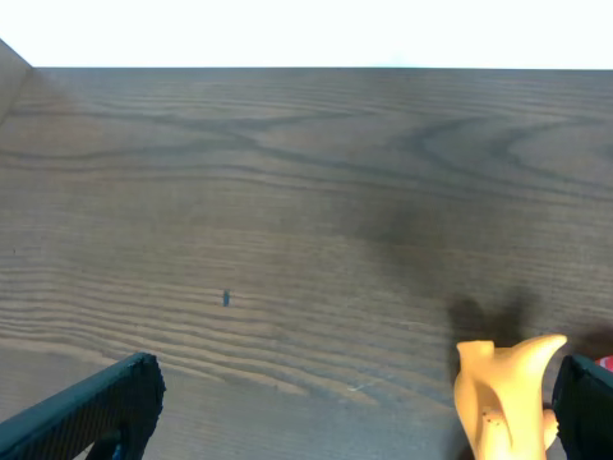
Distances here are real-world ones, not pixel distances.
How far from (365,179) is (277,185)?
9.2 cm

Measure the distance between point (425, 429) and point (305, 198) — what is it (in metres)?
0.236

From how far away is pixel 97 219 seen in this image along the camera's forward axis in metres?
0.476

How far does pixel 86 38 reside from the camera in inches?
20.80

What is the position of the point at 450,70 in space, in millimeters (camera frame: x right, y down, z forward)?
(158, -175, 441)

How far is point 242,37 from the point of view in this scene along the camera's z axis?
0.472 m

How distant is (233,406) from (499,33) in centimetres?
42.9

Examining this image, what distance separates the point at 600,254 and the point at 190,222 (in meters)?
0.390

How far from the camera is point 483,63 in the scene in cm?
42.9

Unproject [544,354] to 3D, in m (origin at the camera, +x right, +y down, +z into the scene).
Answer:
(0.160, 0.084, 0.262)

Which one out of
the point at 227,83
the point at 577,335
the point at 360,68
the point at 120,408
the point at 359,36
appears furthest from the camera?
the point at 227,83

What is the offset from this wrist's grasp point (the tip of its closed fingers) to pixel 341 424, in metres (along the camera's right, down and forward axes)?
(0.020, 0.124, 0.239)

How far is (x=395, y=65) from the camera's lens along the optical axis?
0.461 meters

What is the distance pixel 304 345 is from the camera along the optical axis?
0.366m

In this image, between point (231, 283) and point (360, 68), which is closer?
point (231, 283)

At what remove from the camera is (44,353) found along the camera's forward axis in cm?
42.6

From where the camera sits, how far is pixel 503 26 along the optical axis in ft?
1.249

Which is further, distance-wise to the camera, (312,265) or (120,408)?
(312,265)

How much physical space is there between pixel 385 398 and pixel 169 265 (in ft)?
0.804

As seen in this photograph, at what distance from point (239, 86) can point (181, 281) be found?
0.789 feet

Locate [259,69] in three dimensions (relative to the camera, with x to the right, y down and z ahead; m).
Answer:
(-0.055, -0.193, 0.507)

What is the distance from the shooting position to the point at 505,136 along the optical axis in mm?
396

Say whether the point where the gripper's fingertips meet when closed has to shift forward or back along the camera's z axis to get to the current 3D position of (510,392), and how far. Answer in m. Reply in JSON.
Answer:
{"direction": "forward", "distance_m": 0.161}

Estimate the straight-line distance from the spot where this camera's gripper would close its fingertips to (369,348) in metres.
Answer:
0.268

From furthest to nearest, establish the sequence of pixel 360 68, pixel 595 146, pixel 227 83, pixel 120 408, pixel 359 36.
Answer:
pixel 227 83
pixel 360 68
pixel 359 36
pixel 595 146
pixel 120 408

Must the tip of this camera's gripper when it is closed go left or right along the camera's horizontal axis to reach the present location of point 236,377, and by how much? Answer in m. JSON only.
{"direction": "left", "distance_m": 0.069}

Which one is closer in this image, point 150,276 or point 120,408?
point 120,408
